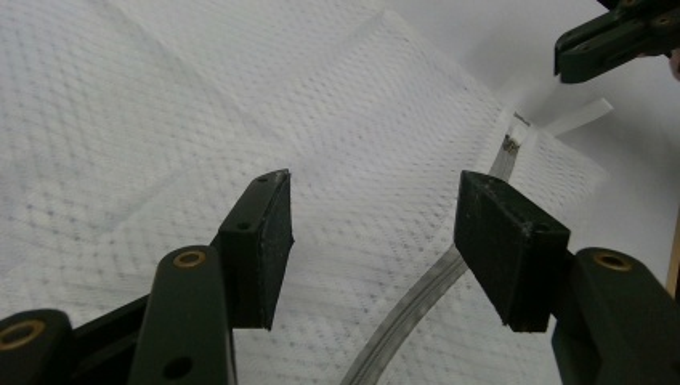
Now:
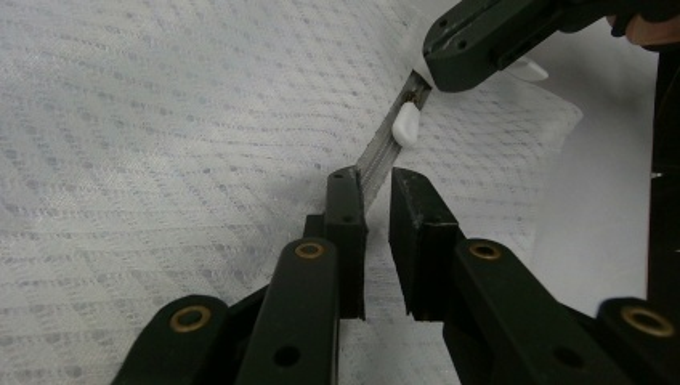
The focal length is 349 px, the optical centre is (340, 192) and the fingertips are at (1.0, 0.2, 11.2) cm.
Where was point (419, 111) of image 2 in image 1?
[513, 158]
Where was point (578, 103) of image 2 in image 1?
[608, 168]
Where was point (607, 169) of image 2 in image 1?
[638, 221]
